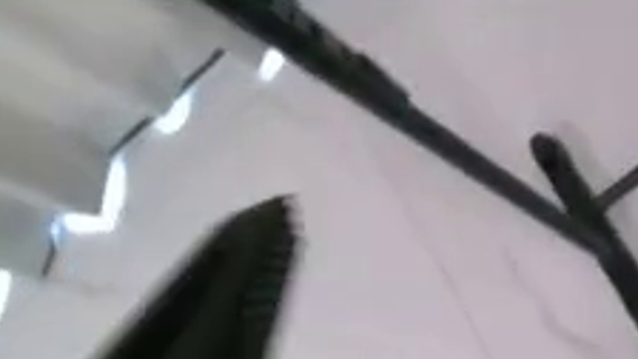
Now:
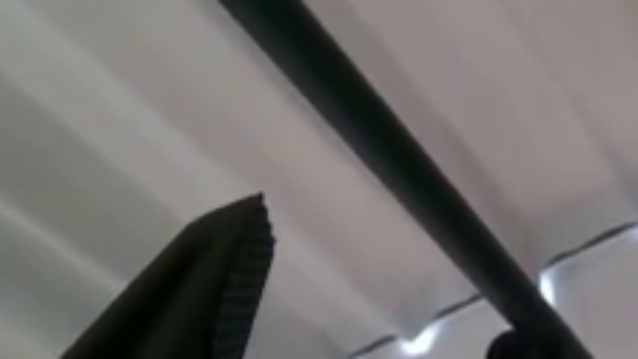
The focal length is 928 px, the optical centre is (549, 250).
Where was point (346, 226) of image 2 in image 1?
[51, 8]
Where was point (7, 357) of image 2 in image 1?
out of view
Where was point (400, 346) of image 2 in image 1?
[157, 126]
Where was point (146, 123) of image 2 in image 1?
out of view
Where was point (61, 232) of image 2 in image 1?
out of view
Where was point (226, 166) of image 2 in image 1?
out of view
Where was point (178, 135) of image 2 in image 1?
out of view
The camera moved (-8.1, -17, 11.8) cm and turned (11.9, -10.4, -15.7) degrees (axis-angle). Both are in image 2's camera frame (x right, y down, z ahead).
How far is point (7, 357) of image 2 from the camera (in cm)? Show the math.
Match in image 1: out of view, so can't triangulate
Depth ≈ 134.4 cm
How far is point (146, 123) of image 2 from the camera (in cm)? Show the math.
Match in image 1: out of view, so can't triangulate
Depth ≈ 114.6 cm
